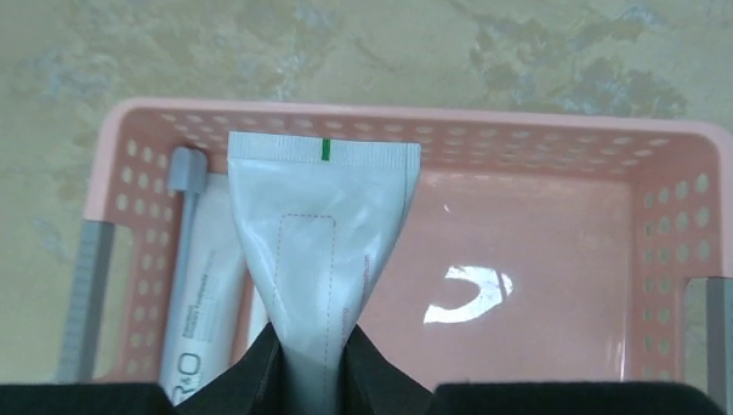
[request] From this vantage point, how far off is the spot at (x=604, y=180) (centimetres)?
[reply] Around 31.2 centimetres.
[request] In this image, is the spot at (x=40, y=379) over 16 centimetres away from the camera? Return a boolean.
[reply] true
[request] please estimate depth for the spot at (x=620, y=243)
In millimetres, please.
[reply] I'd say 308 millimetres.
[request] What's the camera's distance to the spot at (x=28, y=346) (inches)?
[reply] Looks like 13.0 inches.
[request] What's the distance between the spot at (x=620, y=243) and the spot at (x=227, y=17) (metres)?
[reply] I get 0.285 metres.
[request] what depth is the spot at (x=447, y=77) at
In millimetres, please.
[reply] I'd say 334 millimetres.
